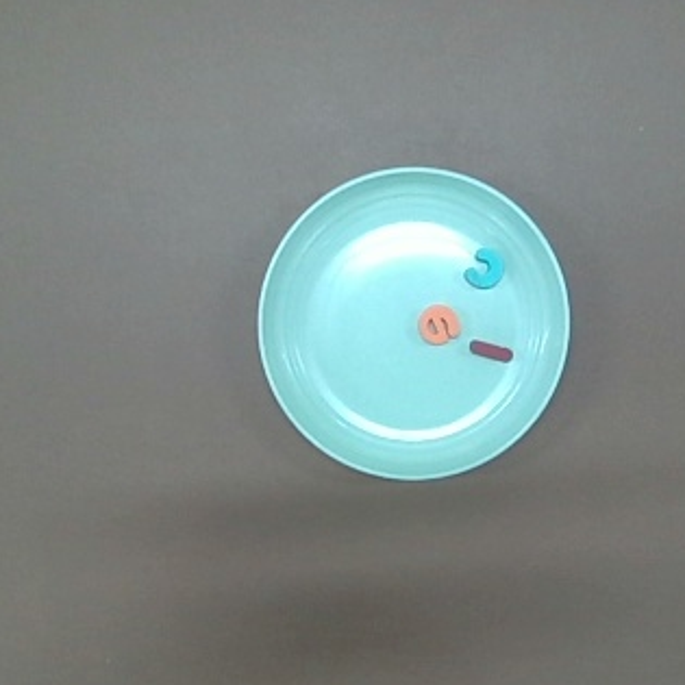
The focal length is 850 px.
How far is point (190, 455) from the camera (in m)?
0.575
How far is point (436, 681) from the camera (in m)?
0.600
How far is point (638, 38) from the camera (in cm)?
52.7
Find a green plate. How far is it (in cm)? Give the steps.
Location: (401, 407)
Edges: (414, 168), (414, 479)
Span in the image = 479 - 168 = 311 px
True span ≈ 19.6 cm
Distance = focal length × true span / span in the image = 850 × 19.6 / 311 = 53.6 cm
